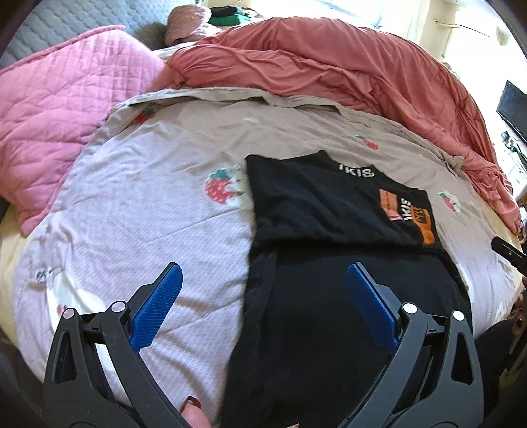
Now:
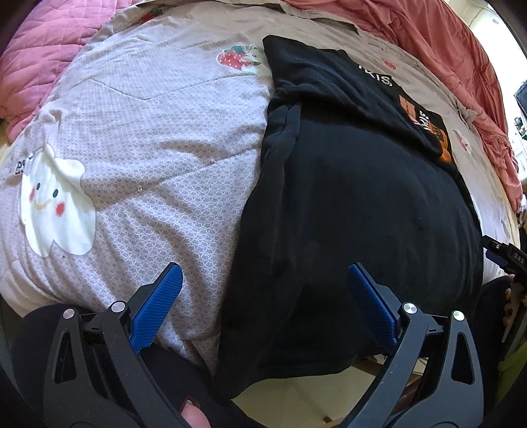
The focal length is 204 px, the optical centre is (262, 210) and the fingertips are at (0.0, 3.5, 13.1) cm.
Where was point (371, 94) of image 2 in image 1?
[347, 210]
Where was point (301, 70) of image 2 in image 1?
[278, 205]
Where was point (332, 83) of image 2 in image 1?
[307, 216]
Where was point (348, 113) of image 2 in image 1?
[322, 243]
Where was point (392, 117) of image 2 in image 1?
[368, 231]
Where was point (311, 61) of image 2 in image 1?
[288, 188]
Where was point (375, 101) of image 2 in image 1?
[351, 218]
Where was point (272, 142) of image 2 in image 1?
[250, 302]
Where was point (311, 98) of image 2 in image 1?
[286, 241]
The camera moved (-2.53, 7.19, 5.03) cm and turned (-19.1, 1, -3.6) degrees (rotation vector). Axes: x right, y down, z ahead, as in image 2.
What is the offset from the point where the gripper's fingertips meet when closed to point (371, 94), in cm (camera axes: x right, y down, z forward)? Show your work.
In image 1: (347, 210)
Lens distortion: too large to triangulate
Depth: about 20.7 cm
Right of the camera: about 14.2 cm
Down from the camera: about -15.2 cm
Offset = (right, down, depth) - fingertips = (14.2, -15.2, 20.7) - (0.0, 3.5, 13.1) = (14.2, -18.7, 7.6) cm
Between the fingers? no
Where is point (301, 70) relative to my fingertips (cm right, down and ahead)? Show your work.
In image 1: (278, 205)
Lens distortion: too large to triangulate
Depth: about 19.0 cm
Right of the camera: about 4.4 cm
Down from the camera: about -16.0 cm
Offset = (right, down, depth) - fingertips = (4.4, -16.0, 19.0) - (0.0, 3.5, 13.1) = (4.4, -19.5, 5.9) cm
Between the fingers? no
